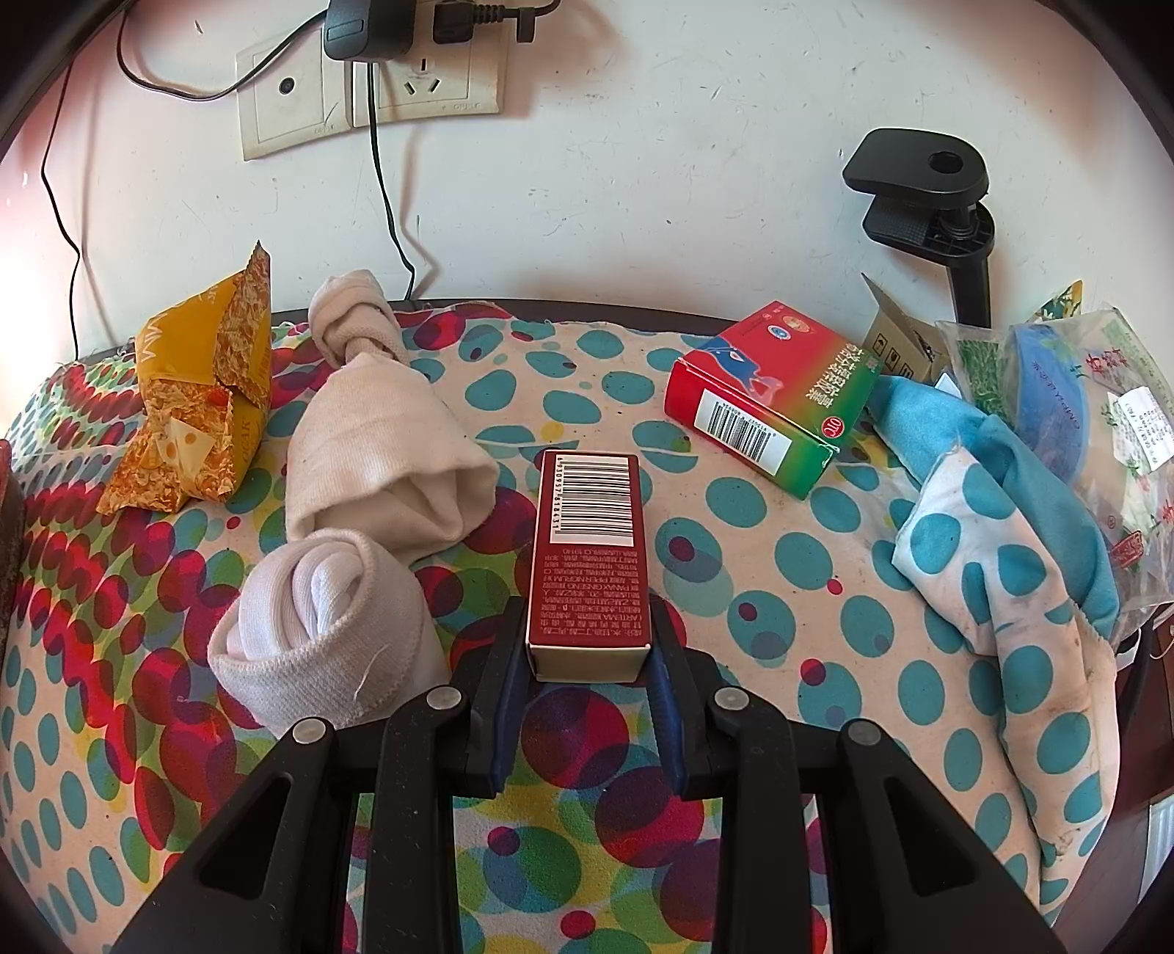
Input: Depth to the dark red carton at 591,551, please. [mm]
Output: roughly 112 mm
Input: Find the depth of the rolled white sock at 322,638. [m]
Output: roughly 0.073 m
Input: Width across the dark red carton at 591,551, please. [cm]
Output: roughly 2.8 cm
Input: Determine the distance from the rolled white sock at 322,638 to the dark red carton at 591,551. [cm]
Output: roughly 6.6 cm
